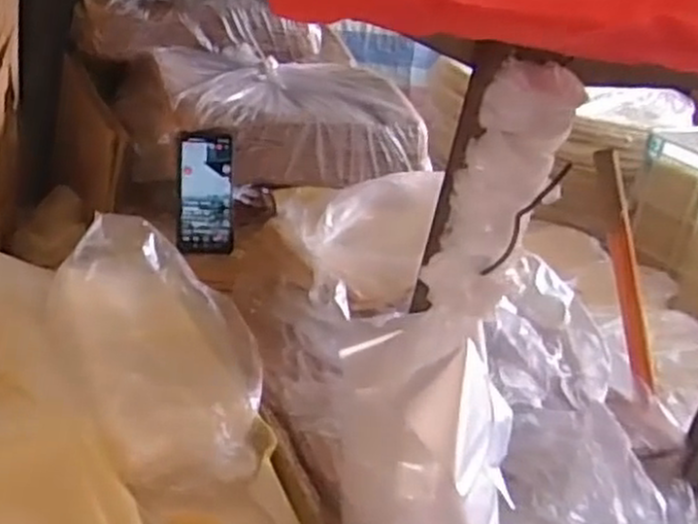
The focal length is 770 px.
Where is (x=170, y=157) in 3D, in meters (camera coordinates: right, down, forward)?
(-0.239, -0.138, 0.989)

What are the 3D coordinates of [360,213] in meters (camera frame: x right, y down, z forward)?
(0.010, -0.064, 0.987)

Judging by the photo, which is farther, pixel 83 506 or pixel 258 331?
pixel 258 331

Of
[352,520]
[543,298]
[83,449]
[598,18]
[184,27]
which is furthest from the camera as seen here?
[184,27]

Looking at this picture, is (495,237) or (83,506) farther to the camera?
(83,506)

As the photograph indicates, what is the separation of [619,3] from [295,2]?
151 millimetres

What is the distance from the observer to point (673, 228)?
5.716 ft

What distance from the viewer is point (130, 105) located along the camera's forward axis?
3.524 feet

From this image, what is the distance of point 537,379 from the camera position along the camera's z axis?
886mm

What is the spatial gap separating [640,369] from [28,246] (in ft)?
2.625

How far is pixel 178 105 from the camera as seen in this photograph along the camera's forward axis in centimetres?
101.7

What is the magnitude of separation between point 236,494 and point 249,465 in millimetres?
26

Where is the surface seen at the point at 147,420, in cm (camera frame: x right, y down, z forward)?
(-17.7, 13.6, 66.5)

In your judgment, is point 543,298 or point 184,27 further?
point 184,27

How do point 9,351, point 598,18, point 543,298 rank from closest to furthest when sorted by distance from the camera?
point 598,18 → point 9,351 → point 543,298

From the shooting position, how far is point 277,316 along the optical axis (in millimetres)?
865

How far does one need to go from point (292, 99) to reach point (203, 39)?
256mm

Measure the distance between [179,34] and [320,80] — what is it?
0.842ft

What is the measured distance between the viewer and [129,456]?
0.664 m

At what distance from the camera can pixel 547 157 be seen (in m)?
0.444

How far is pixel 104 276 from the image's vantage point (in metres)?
0.790

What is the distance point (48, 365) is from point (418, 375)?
17.49 inches

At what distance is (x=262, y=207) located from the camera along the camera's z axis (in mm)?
1081
